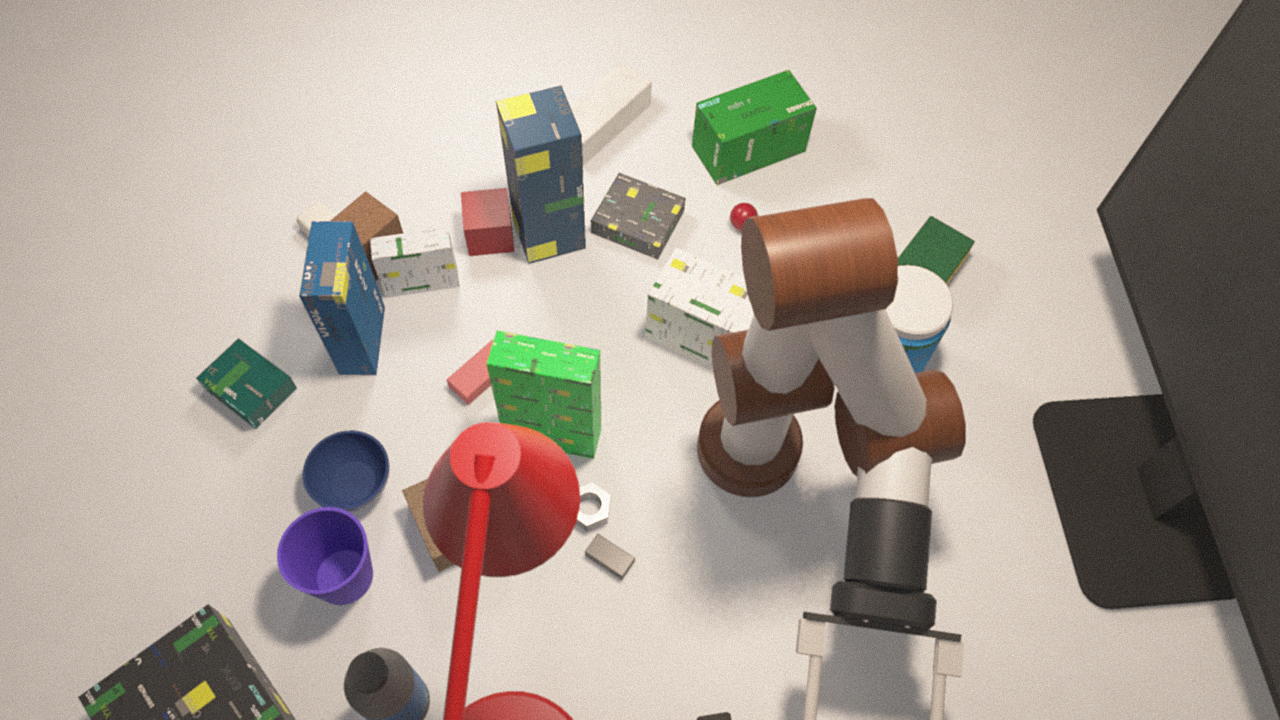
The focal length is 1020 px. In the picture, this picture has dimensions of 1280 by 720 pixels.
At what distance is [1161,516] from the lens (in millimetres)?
1012

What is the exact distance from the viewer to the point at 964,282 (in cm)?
115.9

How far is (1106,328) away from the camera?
113.6cm

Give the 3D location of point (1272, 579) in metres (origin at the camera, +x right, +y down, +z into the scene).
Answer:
(0.515, 0.179, 0.834)

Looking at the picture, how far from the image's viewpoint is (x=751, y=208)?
45.70 inches

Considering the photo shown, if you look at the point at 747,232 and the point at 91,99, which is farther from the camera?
the point at 91,99

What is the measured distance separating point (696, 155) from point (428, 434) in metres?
0.468

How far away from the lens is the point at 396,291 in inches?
44.17

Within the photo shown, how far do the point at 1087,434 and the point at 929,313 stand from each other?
226 mm

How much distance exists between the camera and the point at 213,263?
1145 mm

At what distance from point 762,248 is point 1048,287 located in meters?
0.606

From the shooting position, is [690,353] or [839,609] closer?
[839,609]

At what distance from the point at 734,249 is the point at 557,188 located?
0.232m

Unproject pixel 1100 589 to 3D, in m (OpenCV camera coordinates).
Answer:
(0.443, 0.221, 0.986)

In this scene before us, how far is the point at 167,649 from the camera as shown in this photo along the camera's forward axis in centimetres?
88.9

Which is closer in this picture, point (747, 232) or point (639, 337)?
point (747, 232)

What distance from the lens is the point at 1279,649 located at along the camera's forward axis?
83.1 centimetres
